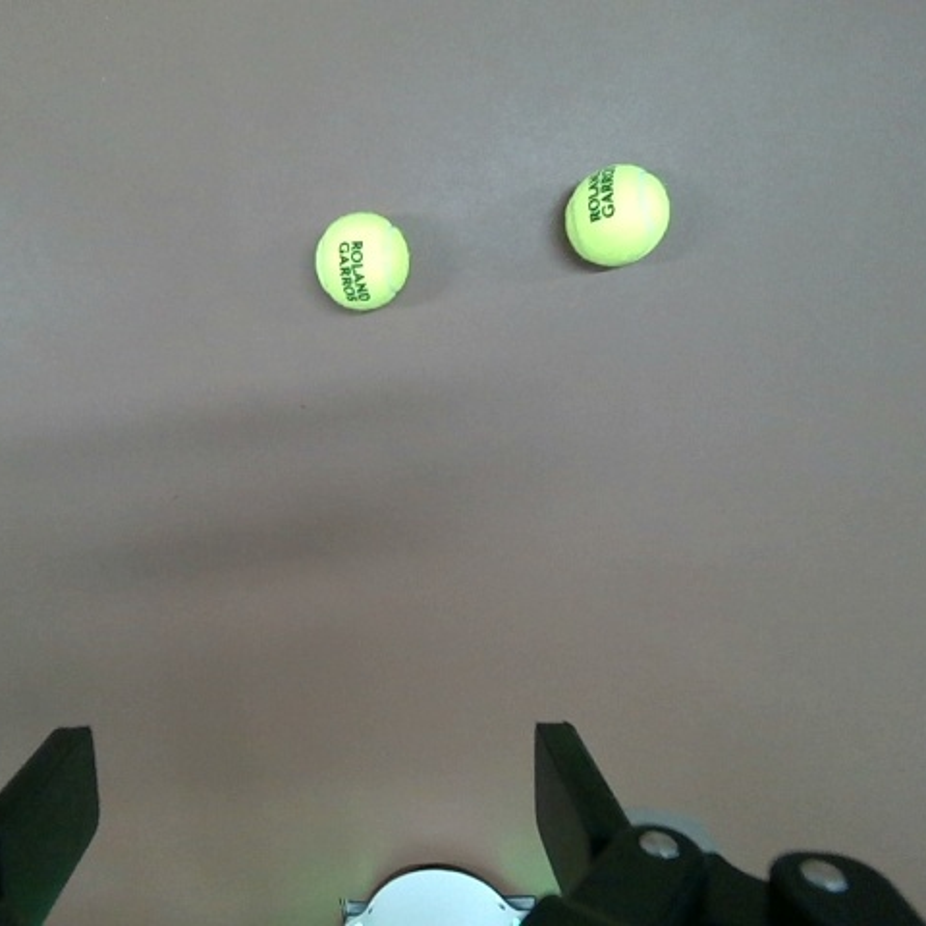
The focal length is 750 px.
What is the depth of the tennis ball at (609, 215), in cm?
49.3
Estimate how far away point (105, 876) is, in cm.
74.6
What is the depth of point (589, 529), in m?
0.611
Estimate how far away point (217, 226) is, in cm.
57.8
